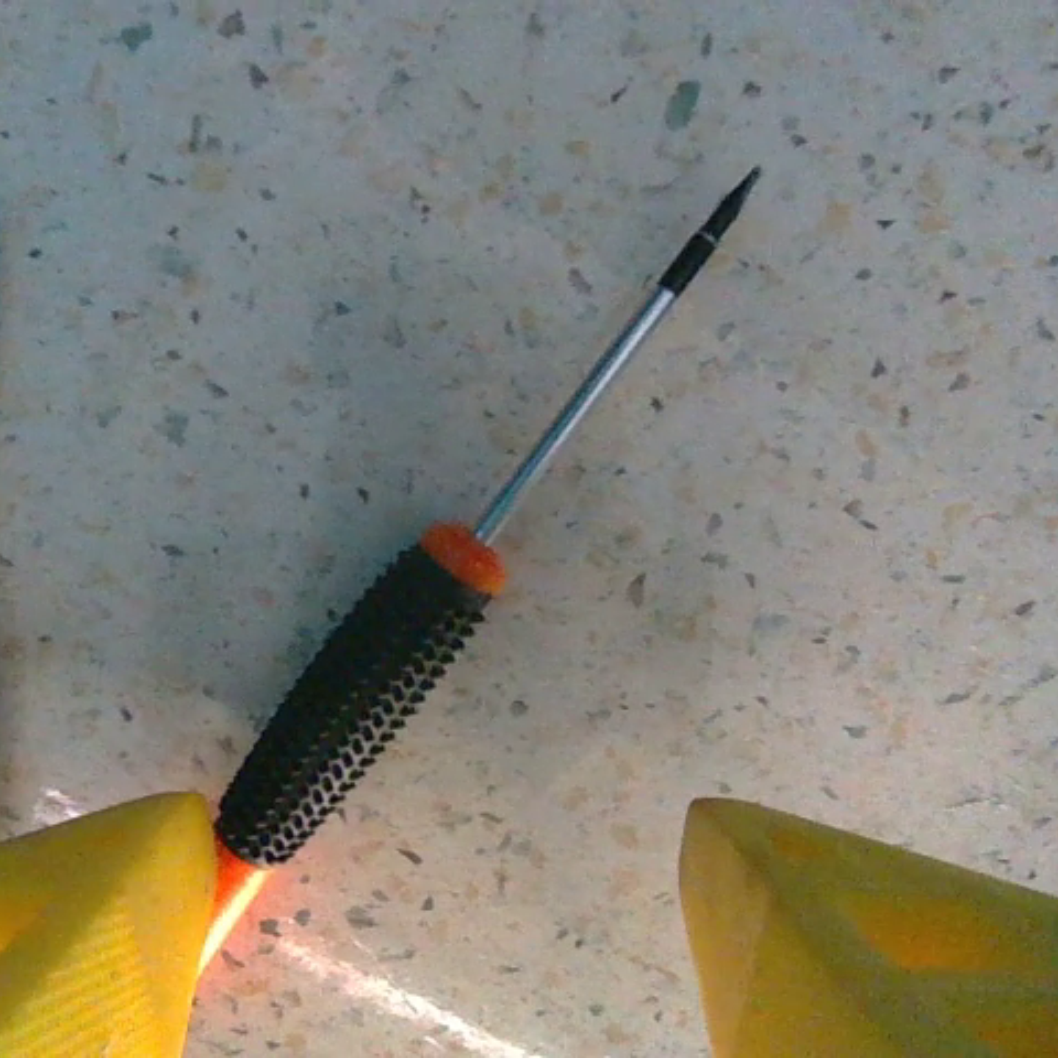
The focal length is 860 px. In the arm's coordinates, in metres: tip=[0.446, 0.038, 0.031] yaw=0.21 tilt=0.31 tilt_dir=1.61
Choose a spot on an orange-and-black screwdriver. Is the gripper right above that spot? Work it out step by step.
Orange-and-black screwdriver: at (371, 695)
Spot straight below the gripper: (439, 769)
Gap right in the image ~ -0.008 m
Gap up in the image ~ 0.015 m
Image right, in the arm's axes = (cos(yaw), sin(yaw)) = (cos(0.21), sin(0.21)) = (0.978, 0.208)
Image up, in the arm's axes = (-sin(yaw), cos(yaw)) = (-0.208, 0.978)
Move = gap right * image right + gap up * image up = -0.008 * (0.978, 0.208) + 0.015 * (-0.208, 0.978) = (-0.011, 0.013) m
Target = tip + move = (0.446, 0.038) + (-0.011, 0.013) = (0.435, 0.051) m
Distance to move = sqrt((-0.011)**2 + 0.013**2) = 0.017 m
Lined up (within 0.02 m)? 0.017 < 0.02, so yes
